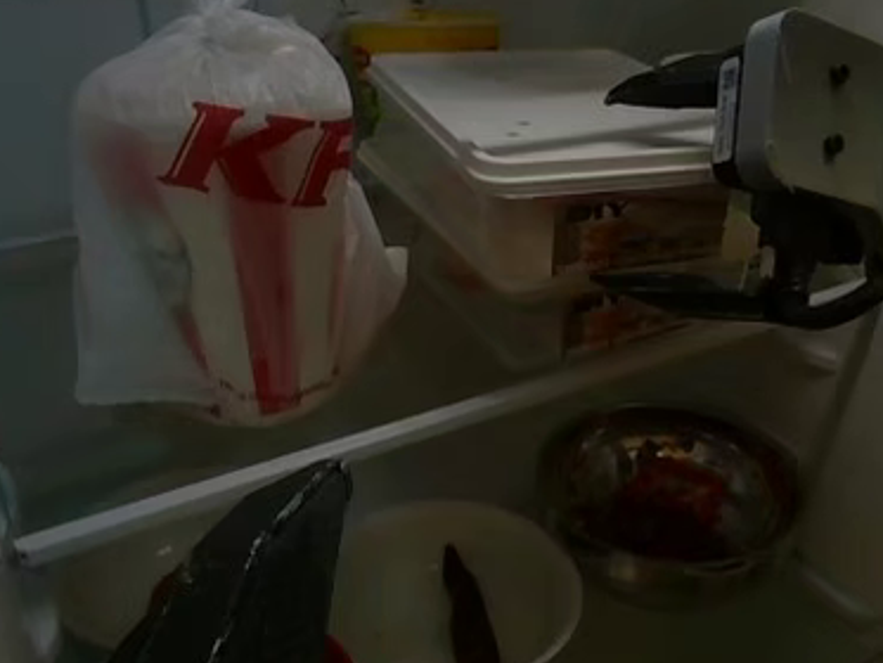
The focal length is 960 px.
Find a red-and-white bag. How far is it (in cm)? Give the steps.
Position in the image: (242, 280)
Edges: (74, 209), (365, 205)
Apparent span = sqrt((365 - 74)^2 + (209 - 205)^2) = 291 px
Real span ≈ 10.5 cm
Distance = focal length * real span / apparent span = 960 * 10.5 / 291 = 34.6 cm
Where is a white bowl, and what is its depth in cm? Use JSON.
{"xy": [389, 619], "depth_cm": 57.7}
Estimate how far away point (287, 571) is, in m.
0.088
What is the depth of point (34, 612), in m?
0.350
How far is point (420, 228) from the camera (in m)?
0.492
